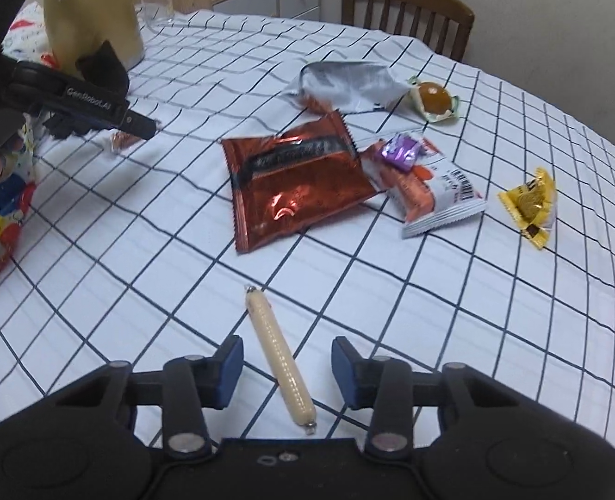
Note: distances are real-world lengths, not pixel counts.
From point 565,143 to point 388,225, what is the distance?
324mm

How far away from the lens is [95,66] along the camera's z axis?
0.323 metres

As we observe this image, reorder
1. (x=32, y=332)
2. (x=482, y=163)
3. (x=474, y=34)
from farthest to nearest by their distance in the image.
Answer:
(x=474, y=34)
(x=482, y=163)
(x=32, y=332)

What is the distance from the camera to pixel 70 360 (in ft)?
0.558

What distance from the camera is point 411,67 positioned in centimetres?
41.1

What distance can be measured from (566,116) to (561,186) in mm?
219

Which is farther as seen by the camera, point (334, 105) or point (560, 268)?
point (334, 105)

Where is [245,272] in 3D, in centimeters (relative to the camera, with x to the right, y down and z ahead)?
(-3.9, 1.4, 21.5)

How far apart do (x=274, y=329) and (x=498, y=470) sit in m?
0.156

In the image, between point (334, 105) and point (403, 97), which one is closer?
point (334, 105)

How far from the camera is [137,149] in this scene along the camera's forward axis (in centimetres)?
29.0

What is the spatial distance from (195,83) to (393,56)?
0.274 meters

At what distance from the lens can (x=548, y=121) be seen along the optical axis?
0.371 metres

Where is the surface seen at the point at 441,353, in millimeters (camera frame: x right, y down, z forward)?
(80, 60, 188)

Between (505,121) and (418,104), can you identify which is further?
(505,121)

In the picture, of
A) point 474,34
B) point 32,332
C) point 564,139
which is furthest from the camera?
point 474,34

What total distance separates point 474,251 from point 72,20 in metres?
0.544

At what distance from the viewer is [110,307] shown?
194 millimetres

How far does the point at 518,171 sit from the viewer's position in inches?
11.60

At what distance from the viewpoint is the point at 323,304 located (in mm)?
205

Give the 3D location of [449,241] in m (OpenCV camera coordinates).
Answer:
(0.103, -0.007, 0.237)

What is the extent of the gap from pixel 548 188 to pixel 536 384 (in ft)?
0.495

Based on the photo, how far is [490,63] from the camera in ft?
2.967
